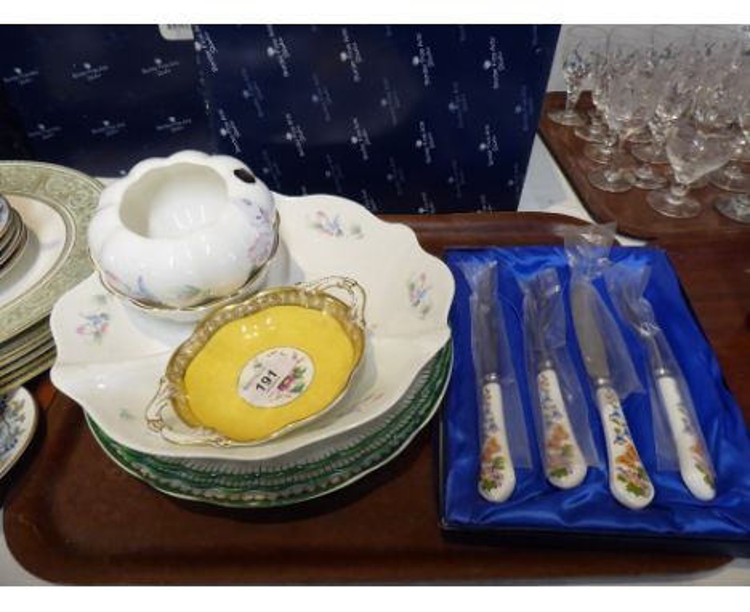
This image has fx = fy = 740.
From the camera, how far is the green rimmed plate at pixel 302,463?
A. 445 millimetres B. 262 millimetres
A
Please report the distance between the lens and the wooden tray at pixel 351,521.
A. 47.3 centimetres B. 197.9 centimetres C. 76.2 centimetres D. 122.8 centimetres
A
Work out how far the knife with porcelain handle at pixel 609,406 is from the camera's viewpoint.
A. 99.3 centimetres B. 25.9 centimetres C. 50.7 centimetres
C
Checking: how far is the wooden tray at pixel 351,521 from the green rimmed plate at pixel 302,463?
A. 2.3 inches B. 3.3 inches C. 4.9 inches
A
